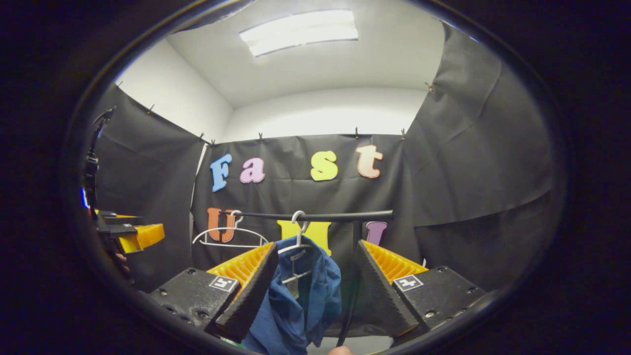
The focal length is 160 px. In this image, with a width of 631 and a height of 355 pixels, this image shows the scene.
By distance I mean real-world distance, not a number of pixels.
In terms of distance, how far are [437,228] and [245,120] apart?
9.416ft

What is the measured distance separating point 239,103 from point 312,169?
261.3 cm

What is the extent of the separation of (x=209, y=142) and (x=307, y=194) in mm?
1350

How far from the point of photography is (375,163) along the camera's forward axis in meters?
1.072

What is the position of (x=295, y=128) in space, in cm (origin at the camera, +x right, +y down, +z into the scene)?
(-28.2, -78.7, 195.9)

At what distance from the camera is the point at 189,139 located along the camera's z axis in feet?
3.147

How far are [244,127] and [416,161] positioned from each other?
7.773 feet

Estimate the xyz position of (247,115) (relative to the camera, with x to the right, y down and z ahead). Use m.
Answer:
(-1.206, -1.303, 2.333)

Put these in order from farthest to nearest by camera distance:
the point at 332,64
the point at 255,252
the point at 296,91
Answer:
the point at 296,91 → the point at 332,64 → the point at 255,252

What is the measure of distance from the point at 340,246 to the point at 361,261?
851 mm

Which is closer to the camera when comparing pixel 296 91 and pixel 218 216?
pixel 218 216

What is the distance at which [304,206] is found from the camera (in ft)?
3.328

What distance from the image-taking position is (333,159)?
3.738 ft

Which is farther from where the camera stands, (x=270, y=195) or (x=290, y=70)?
(x=290, y=70)

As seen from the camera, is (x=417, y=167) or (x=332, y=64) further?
(x=332, y=64)

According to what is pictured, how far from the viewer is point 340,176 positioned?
1076 mm

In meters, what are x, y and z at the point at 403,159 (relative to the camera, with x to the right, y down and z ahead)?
(0.673, -0.189, 1.081)

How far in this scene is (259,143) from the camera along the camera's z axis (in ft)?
4.287

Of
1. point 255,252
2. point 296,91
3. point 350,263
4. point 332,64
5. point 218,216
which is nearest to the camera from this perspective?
point 255,252

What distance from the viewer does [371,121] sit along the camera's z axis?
5.930ft

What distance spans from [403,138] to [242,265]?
1.398 m

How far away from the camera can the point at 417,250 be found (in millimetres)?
757

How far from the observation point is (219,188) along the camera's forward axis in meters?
1.137
